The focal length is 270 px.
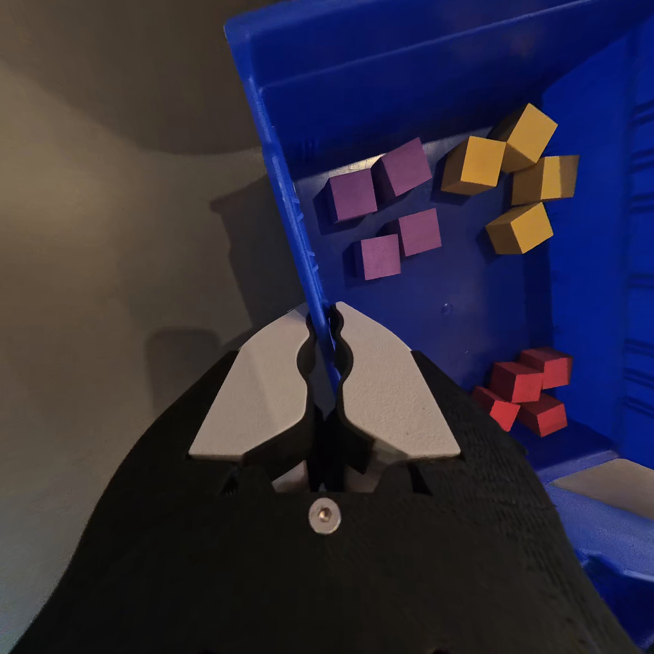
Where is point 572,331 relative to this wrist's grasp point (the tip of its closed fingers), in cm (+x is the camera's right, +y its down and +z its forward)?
(19.6, 1.3, 7.5)

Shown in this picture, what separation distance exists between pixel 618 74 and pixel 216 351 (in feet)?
0.966

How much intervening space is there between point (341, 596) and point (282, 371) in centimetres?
5.5

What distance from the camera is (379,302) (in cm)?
21.2

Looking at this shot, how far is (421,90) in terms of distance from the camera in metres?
0.143

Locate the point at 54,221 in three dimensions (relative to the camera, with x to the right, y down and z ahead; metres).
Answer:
(-0.172, -0.067, 0.174)

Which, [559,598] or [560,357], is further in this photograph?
[560,357]

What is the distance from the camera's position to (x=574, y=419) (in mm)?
240

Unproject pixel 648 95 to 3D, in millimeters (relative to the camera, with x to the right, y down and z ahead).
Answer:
(166, -120, 142)

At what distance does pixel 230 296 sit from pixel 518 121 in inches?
8.60

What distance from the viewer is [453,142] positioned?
0.618 feet

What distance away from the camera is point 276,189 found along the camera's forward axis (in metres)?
0.100

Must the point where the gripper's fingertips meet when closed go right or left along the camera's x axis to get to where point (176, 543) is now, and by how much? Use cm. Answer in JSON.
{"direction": "left", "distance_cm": 2.5}

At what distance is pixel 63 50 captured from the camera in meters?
0.154

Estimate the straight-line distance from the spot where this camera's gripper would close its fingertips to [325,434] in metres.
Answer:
0.121

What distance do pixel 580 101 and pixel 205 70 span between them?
8.98 inches

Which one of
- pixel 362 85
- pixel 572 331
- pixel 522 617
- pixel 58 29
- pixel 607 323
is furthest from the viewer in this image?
pixel 572 331

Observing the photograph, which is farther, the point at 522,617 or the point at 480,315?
the point at 480,315

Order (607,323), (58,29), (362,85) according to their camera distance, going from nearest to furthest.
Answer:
(362,85), (58,29), (607,323)

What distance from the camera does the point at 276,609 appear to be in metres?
0.040

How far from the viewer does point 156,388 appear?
8.26 inches

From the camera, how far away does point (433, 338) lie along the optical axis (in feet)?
0.742

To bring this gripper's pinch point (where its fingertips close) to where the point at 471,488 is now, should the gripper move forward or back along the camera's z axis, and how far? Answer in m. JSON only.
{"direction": "back", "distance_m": 0.087}

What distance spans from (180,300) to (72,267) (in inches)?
2.71

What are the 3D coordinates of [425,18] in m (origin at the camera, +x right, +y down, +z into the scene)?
(0.037, -0.115, 0.102)

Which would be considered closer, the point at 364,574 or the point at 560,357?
the point at 364,574

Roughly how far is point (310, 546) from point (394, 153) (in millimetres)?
188
